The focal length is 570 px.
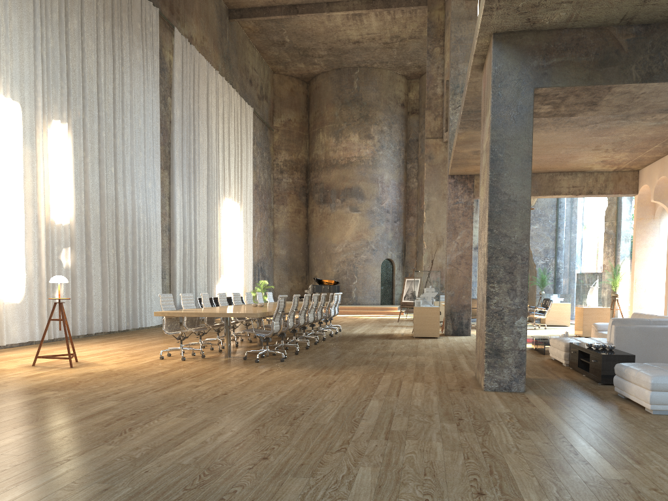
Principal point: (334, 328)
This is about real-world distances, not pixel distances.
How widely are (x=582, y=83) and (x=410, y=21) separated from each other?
745 inches

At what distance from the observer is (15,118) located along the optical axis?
10.3m

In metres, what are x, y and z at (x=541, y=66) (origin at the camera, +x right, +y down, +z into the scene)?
(2.19, -2.76, 6.05)

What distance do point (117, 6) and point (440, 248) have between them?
12352 millimetres

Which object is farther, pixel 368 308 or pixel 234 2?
pixel 368 308

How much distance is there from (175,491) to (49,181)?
1012cm

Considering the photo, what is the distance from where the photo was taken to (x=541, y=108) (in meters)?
6.76

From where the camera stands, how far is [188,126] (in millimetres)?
17791

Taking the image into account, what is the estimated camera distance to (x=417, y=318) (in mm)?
13139

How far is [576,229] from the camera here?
93.2 feet

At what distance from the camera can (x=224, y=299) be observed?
1182cm

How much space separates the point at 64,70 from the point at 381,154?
1795 cm

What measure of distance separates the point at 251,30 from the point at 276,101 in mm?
4903

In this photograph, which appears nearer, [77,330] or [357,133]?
[77,330]

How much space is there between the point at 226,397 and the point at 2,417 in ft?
6.54

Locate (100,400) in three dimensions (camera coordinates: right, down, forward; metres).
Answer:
(-2.31, 0.72, 5.67)

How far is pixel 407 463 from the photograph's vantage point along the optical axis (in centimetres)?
370

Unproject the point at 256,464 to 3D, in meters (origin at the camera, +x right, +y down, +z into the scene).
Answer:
(-0.49, 0.87, 3.66)

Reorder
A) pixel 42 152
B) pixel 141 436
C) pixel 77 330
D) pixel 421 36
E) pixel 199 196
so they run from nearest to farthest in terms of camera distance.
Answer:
1. pixel 141 436
2. pixel 42 152
3. pixel 77 330
4. pixel 199 196
5. pixel 421 36

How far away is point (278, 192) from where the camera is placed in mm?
28367

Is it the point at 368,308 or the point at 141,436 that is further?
the point at 368,308

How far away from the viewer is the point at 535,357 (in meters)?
9.63

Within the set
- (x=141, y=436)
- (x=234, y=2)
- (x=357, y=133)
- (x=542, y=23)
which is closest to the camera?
(x=141, y=436)
